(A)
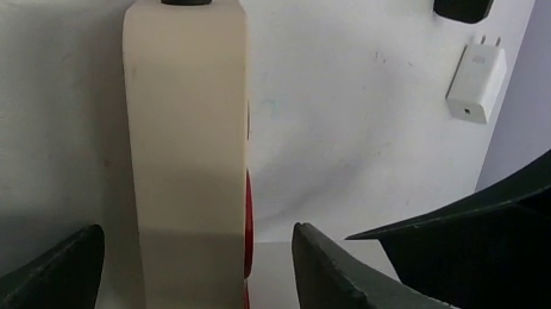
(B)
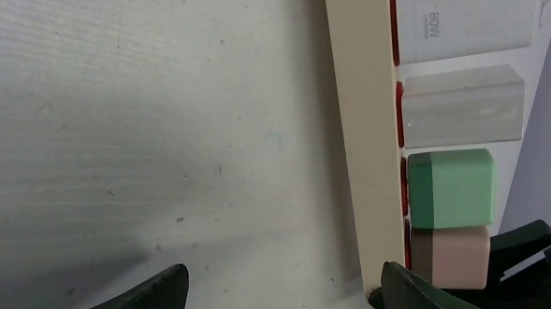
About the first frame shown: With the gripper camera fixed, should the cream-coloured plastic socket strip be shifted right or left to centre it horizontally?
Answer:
Right
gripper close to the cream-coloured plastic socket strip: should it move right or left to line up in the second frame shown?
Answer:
Right
